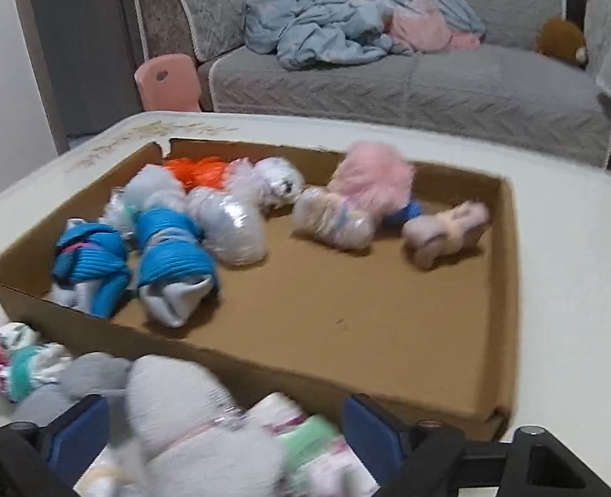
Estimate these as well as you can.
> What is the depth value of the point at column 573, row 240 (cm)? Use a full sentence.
The distance between the lens and the point at column 573, row 240 is 36.0 cm.
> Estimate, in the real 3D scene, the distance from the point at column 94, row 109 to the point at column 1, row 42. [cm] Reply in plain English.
Straight-line distance, the point at column 94, row 109 to the point at column 1, row 42: 105.6 cm.
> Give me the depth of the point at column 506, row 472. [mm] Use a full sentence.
From where the picture was taken, the point at column 506, row 472 is about 72 mm away.
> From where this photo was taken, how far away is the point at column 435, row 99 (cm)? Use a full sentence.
The range from the camera to the point at column 435, row 99 is 114.0 cm.
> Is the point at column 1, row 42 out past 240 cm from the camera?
No
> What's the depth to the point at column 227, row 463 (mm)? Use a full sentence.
Along the camera's viewing axis, the point at column 227, row 463 is 154 mm out.
